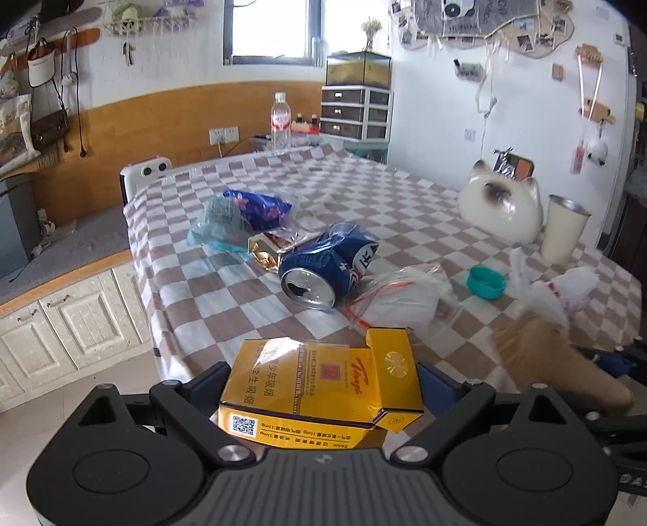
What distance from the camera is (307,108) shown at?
62.80 inches

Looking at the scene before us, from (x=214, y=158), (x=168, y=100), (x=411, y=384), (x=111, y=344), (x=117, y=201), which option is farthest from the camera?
(x=214, y=158)

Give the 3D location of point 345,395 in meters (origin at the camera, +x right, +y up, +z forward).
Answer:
(0.009, -0.043, 0.126)

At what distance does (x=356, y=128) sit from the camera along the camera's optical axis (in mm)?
1281

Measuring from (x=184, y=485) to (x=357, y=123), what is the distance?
150.0 centimetres

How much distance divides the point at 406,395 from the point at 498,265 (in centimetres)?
33.2

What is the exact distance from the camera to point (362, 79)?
1138mm

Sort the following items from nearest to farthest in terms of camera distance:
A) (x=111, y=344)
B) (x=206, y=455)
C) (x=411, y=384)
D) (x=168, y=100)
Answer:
(x=206, y=455) → (x=411, y=384) → (x=111, y=344) → (x=168, y=100)

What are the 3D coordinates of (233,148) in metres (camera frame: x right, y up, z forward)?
(-0.496, 0.810, 1.470)

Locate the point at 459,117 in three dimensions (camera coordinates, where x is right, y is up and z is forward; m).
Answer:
(0.582, 0.767, 1.035)

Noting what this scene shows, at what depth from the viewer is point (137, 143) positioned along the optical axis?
3.757ft

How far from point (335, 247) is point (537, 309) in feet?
0.648

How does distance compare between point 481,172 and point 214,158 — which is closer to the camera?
point 481,172

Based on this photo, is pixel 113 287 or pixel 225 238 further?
pixel 113 287

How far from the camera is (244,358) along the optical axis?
5.49 inches

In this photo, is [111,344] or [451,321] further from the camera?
[111,344]

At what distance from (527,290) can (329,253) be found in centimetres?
19.4

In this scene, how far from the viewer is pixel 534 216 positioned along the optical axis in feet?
1.335

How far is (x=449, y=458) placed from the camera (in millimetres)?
56

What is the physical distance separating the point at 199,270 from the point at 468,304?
0.307m

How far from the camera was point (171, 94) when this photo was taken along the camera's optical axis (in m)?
1.116

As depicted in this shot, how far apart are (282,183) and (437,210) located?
13.34 inches

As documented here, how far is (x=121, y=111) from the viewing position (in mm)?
1001
